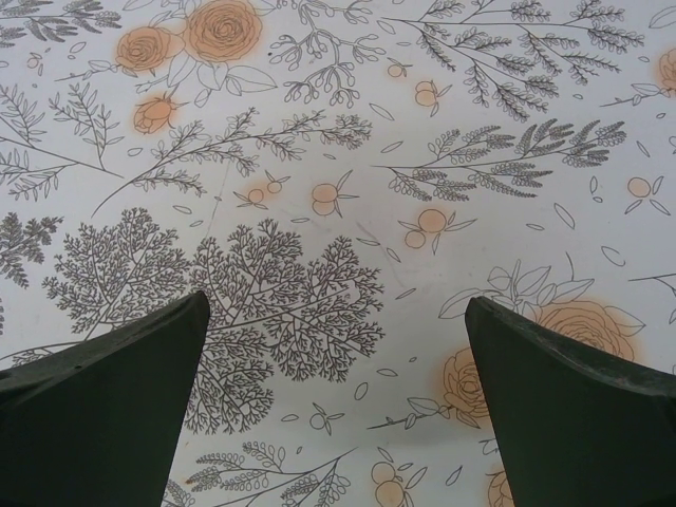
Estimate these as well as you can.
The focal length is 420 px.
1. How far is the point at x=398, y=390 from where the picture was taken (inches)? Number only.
6.3
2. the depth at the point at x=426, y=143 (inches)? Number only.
7.3
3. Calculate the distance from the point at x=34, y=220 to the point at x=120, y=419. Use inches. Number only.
5.5
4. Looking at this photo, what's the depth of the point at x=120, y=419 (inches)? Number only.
3.7
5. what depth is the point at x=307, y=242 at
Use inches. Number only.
7.0
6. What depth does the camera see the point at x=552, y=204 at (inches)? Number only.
6.9
